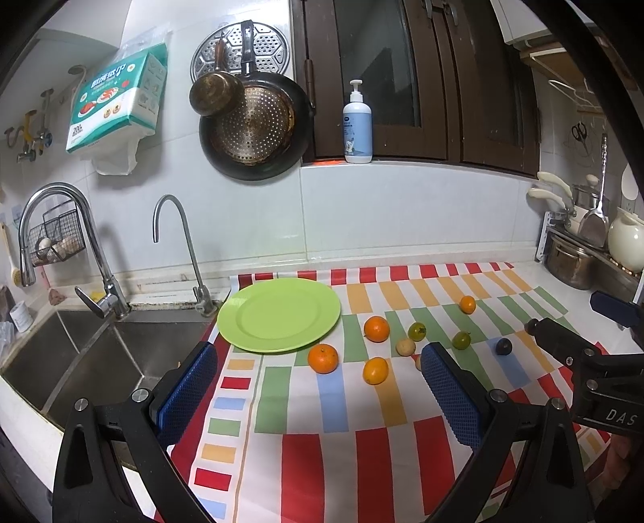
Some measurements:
the small round orange fruit at pixel <323, 356> width across: 40 mm
the green plate z-depth: 434 mm
camera-to-small round orange fruit at pixel <323, 356> distance: 305 mm
the smaller tan-brown round fruit at pixel <405, 347> depth value: 321 mm
